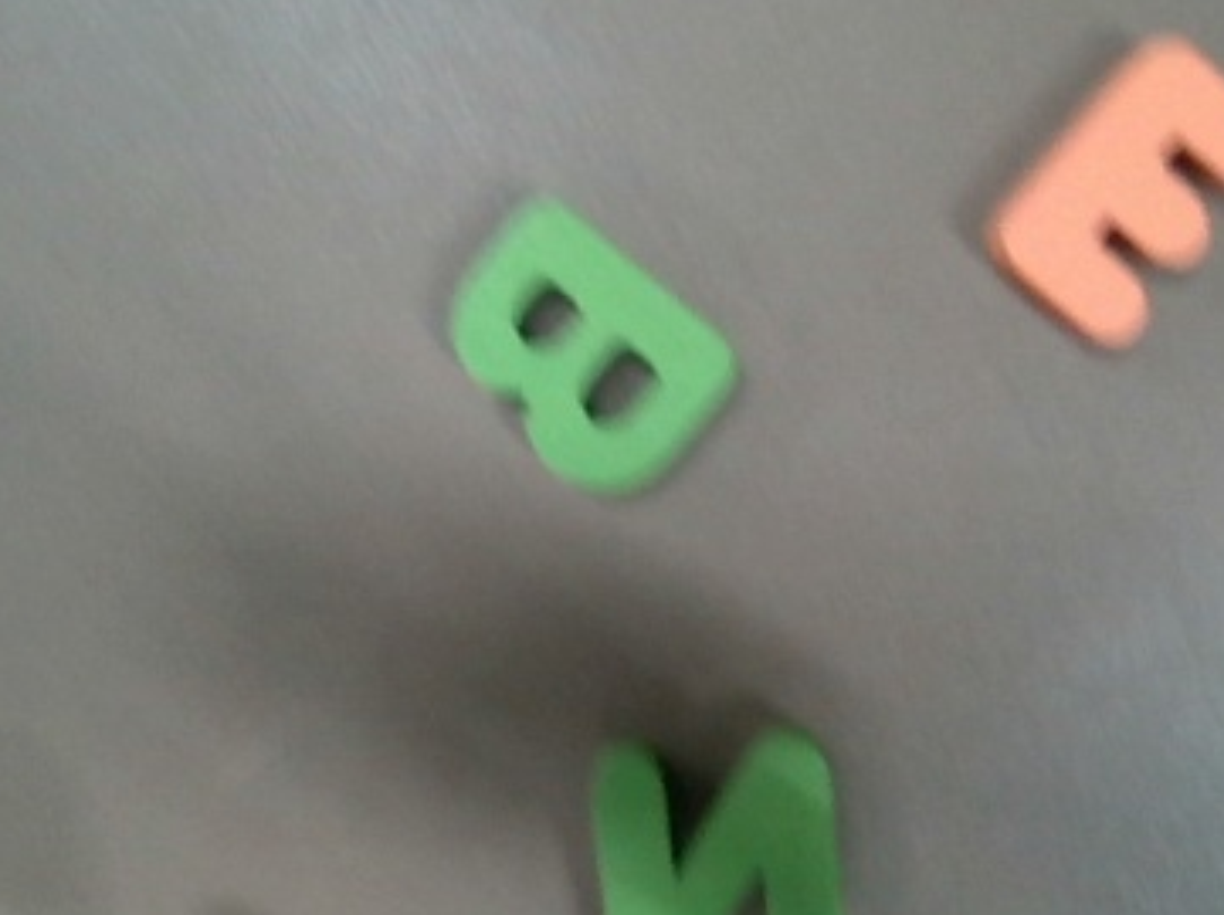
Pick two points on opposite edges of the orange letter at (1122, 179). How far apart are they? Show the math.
Physical size ≈ 2.1 cm
Edges: (1069, 132), (1204, 252)
Size in the image = √((1204 - 1069)² + (252 - 132)²) = 181 px
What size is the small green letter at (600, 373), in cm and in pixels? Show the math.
Physical size ≈ 3.3 cm
Edges: (473, 267), (687, 445)
Size in the image = √((687 - 473)² + (445 - 267)²) = 278 px
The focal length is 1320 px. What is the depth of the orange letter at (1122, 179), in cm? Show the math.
Depth = focal length × physical size / size in the image = 1320 × 2.1 / 181 = 15.3 cm
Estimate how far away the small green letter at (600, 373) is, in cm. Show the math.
Depth = focal length × physical size / size in the image = 1320 × 3.3 / 278 = 15.7 cm
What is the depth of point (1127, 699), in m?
0.171
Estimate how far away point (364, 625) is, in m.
0.168
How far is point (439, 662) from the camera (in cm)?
16.8
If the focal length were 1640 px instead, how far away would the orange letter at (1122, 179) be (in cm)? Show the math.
Depth = focal length × physical size / size in the image = 1640 × 2.1 / 181 = 19.0 cm
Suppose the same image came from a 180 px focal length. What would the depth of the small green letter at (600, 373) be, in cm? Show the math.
Depth = focal length × physical size / size in the image = 180 × 3.3 / 278 = 2.1 cm
